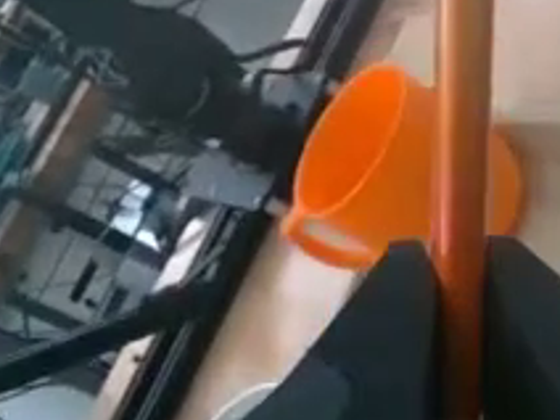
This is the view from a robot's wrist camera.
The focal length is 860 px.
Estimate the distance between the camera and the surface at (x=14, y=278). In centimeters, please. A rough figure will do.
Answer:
191 centimetres
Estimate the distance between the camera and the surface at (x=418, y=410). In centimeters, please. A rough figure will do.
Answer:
7 centimetres
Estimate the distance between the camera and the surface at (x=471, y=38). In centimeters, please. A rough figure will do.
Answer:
9 centimetres
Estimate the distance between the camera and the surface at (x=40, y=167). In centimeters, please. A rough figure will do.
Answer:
195 centimetres
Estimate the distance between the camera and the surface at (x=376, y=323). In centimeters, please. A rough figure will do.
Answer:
8 centimetres
